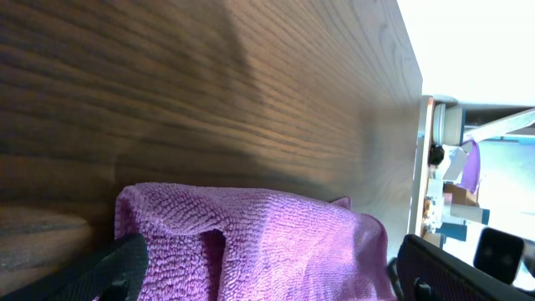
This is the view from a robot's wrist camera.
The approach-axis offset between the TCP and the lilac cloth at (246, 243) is 17 mm.
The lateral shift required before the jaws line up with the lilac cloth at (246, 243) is 9 mm left.
